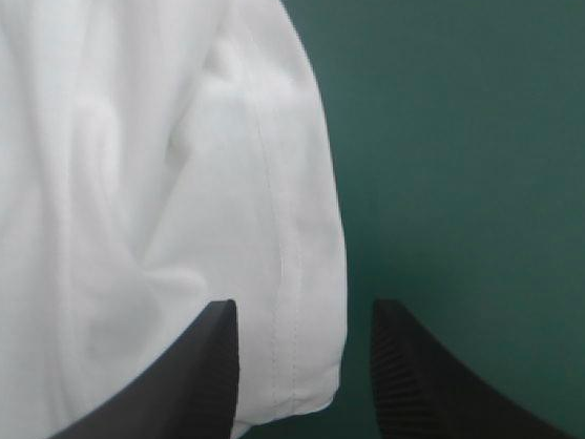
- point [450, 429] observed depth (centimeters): 7.1
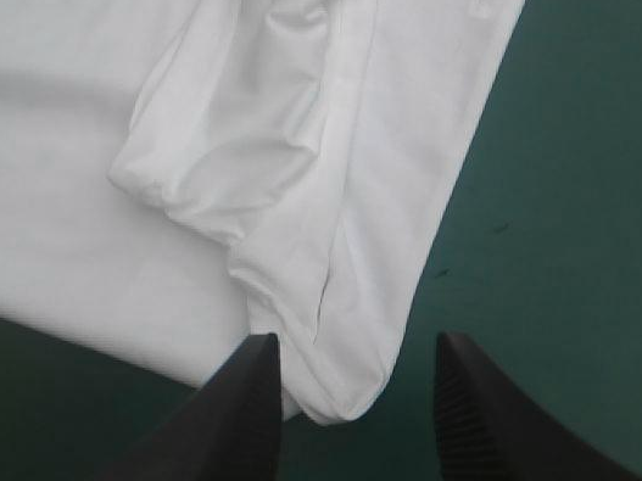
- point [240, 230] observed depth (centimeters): 26.5
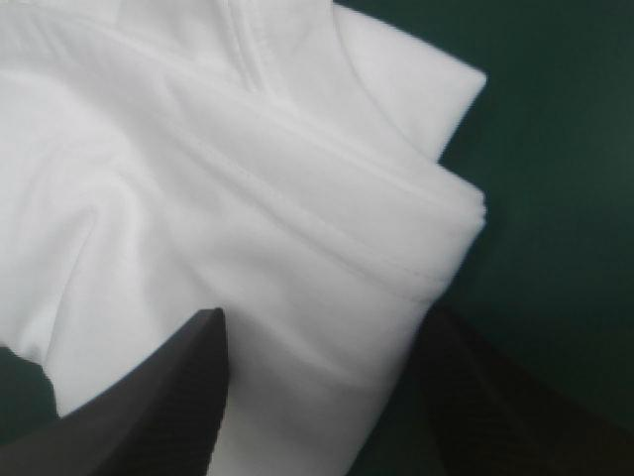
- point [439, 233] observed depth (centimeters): 11.4
